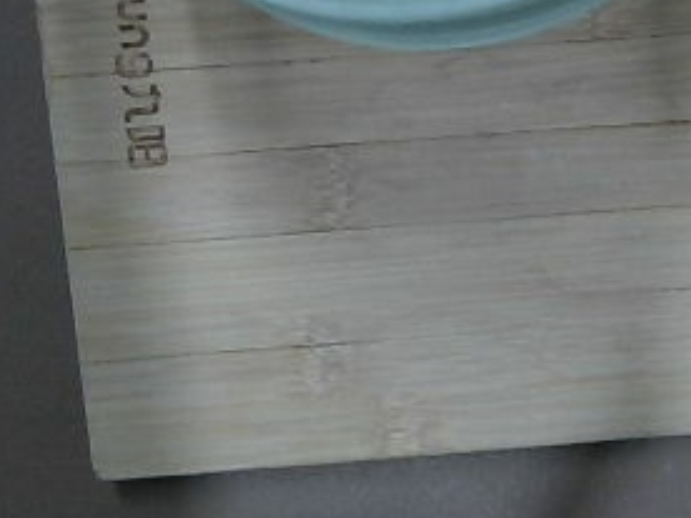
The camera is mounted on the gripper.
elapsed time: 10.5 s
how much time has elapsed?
10.5 s

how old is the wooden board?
can't tell from the photo

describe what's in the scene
a pale wooden board with thin dark seams lies on a dark grey surface. the curved edge of a light blue-green object shows at the top, and there's some dark lettering marked along the board's left side. no gripper fingers are in view.

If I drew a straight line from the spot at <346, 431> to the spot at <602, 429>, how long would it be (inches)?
Approximately 2.7 inches.

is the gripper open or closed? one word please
unclear

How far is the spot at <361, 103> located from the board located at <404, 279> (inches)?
Approximately 1.9 inches.

